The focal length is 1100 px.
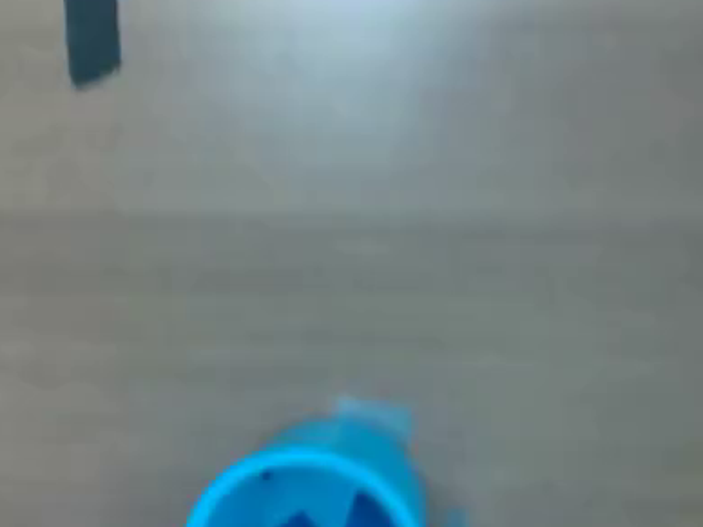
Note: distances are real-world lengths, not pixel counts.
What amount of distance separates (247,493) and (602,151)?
206 millimetres

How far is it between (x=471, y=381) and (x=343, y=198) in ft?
0.316

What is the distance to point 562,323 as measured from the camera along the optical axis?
1.529 ft

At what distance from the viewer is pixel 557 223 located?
1.509 ft

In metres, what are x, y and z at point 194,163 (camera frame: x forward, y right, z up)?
(0.478, -0.067, 0.043)

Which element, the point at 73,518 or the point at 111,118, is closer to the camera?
the point at 111,118

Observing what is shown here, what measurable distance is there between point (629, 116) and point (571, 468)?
150mm

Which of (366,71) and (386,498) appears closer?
(386,498)

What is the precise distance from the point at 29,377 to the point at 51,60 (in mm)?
143

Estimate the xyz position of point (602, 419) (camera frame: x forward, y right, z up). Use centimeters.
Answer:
(47.0, 10.6, -6.6)

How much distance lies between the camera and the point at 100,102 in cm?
48.0

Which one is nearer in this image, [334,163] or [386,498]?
[386,498]

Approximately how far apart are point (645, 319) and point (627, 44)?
111 mm

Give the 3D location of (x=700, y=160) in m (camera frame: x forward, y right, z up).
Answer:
(0.448, 0.138, 0.041)

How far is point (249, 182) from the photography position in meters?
0.476

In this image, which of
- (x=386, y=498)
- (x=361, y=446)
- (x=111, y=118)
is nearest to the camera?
(x=386, y=498)

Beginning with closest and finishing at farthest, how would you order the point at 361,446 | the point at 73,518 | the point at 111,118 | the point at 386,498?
the point at 386,498 < the point at 361,446 < the point at 111,118 < the point at 73,518

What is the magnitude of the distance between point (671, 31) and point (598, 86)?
0.033 meters

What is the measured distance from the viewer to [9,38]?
0.481 metres

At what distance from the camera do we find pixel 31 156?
48.8cm

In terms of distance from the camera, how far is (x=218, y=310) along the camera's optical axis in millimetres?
487

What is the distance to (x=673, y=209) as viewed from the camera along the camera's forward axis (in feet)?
1.484

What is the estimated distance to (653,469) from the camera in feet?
1.544
